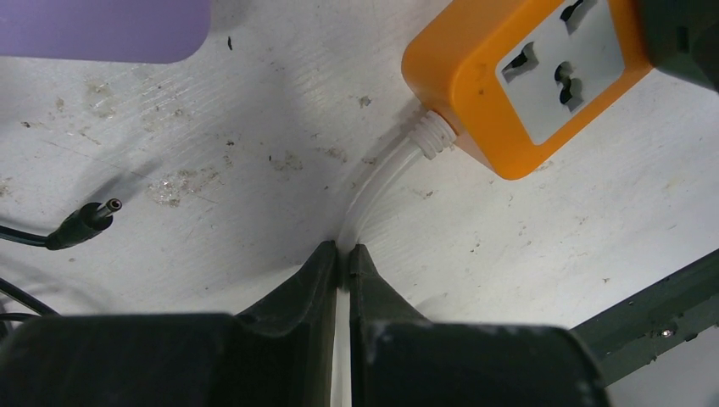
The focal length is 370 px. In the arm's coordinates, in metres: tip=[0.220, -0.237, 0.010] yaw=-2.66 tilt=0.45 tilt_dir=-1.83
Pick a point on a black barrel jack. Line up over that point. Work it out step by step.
Black barrel jack: at (86, 222)
Spot straight below the gripper: (342, 245)
Error right in the image: about -0.074 m
Error up in the image: about 0.039 m
Image right, in the arm's axes = (cos(yaw), sin(yaw)) = (cos(-2.66), sin(-2.66)) = (-0.886, -0.463)
Image up, in the arm's axes = (-sin(yaw), cos(yaw)) = (0.463, -0.886)
Move = error right * image right + error up * image up = -0.074 * (-0.886, -0.463) + 0.039 * (0.463, -0.886) = (0.084, 0.000) m
Goal = tip + move = (0.220, -0.237) + (0.084, 0.000) = (0.304, -0.237) m
Length of the move = sqrt(0.084^2 + 0.000^2) = 0.084 m
Lined up before the move (within 0.02 m)? 0.084 >= 0.02, so no
